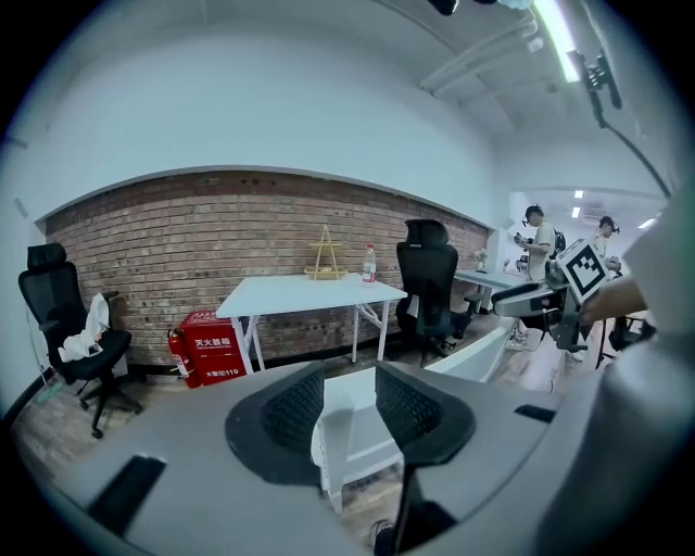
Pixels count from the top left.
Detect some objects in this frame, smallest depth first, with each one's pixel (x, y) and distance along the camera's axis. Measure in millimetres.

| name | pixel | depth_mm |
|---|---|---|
| red fire extinguisher box | [212, 345] | 781 |
| clear plastic bottle | [369, 261] | 811 |
| wooden triangular rack | [335, 273] | 966 |
| black office chair | [428, 264] | 986 |
| white cloth | [413, 310] | 1142 |

